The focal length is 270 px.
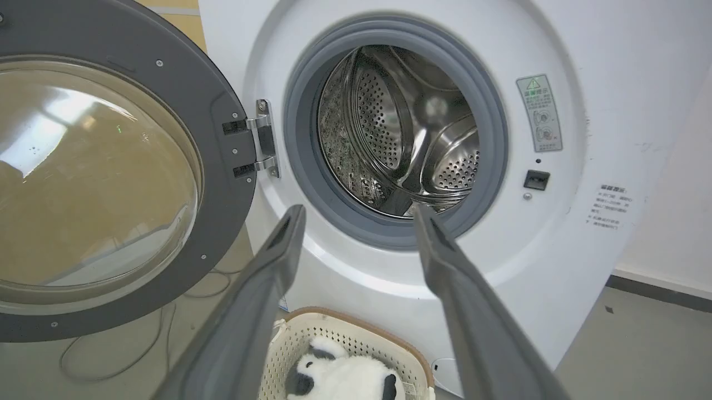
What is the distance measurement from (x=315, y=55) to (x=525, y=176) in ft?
1.02

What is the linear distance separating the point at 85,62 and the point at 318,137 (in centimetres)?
32.2

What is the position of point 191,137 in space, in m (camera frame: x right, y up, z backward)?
(-0.236, 0.090, -0.391)

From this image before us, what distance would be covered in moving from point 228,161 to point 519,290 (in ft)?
1.52

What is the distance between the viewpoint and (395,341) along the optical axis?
489mm

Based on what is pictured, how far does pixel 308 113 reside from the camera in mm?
453

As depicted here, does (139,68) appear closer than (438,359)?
Yes

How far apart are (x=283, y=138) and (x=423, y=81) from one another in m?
0.39

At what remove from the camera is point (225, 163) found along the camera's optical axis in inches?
17.03

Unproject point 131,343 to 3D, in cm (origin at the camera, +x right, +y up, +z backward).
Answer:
(-55.5, -36.0, -65.6)

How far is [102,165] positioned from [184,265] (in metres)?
0.20

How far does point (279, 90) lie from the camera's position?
429 mm

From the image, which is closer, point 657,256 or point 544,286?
point 544,286

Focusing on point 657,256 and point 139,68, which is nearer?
point 139,68

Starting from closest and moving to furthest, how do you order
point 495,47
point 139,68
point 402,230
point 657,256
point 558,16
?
point 558,16
point 495,47
point 139,68
point 402,230
point 657,256

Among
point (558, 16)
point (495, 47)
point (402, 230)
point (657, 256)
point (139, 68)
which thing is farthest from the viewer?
point (657, 256)

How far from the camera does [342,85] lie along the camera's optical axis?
2.499ft

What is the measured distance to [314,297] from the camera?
1.961ft

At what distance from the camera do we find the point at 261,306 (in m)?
0.07

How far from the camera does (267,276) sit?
7.7 centimetres

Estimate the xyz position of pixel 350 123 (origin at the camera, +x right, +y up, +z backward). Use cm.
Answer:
(-1.1, 22.4, -80.5)

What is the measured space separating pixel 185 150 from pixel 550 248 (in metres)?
0.49

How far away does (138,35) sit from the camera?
12.13 inches
